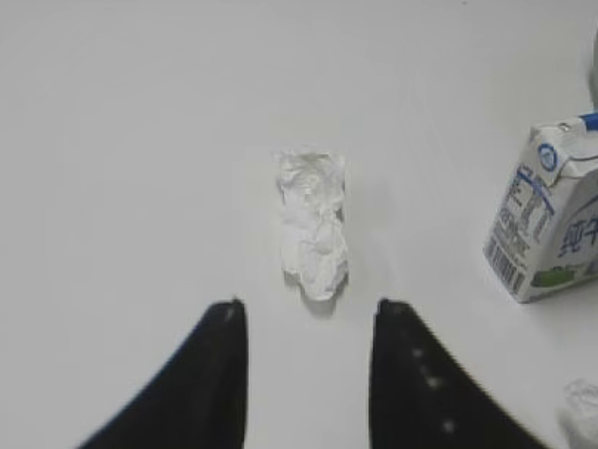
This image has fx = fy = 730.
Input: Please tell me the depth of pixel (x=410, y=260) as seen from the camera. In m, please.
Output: 0.407 m
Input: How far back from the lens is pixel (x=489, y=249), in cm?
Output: 40.6 cm
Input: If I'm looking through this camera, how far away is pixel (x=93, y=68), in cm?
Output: 49.5 cm
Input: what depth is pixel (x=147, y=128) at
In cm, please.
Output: 46.1 cm
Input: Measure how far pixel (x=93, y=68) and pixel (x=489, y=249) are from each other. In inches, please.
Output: 11.4 in
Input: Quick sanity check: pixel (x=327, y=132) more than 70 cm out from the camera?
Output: No
